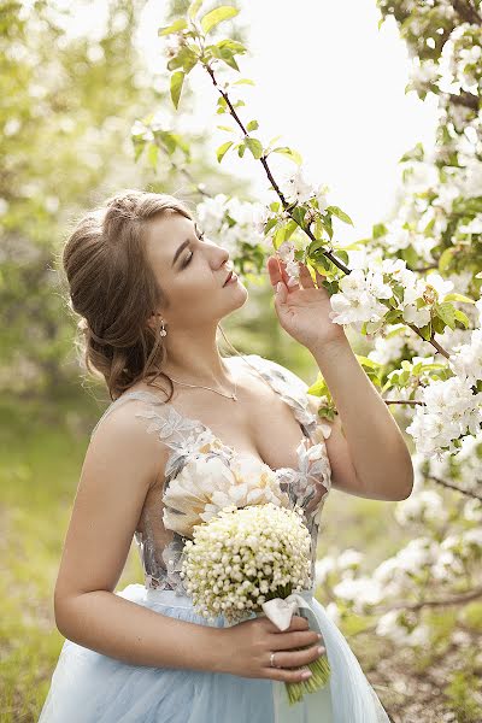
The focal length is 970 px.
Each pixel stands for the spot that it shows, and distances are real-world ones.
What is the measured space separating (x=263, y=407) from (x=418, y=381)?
17.1 inches

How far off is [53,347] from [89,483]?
26.5 feet

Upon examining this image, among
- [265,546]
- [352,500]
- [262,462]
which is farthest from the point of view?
[352,500]

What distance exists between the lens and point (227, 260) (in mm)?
2486

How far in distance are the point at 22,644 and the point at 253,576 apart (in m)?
3.15

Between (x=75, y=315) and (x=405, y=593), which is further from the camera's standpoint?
(x=405, y=593)

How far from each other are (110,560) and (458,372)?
0.90m

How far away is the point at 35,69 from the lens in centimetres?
949

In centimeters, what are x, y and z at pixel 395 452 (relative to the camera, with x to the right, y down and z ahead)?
(39, 23, 243)

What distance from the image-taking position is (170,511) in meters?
2.31

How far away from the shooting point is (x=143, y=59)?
36.9 ft

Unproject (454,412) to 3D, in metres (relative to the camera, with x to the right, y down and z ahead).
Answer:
(0.45, 0.11, 2.04)

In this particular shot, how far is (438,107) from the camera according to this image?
8.87 feet

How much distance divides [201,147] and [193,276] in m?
10.2

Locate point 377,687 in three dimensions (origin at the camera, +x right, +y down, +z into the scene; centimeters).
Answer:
(50, 120, 358)

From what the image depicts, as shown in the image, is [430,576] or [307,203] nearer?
[307,203]

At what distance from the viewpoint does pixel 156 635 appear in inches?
84.6

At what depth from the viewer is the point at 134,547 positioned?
627 centimetres

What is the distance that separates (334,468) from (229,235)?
946 millimetres

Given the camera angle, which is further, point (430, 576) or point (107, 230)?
point (430, 576)

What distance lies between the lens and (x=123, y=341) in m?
2.53

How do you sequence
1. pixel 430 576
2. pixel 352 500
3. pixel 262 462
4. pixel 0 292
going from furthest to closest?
pixel 0 292, pixel 352 500, pixel 430 576, pixel 262 462

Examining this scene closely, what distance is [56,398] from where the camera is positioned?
11.6m
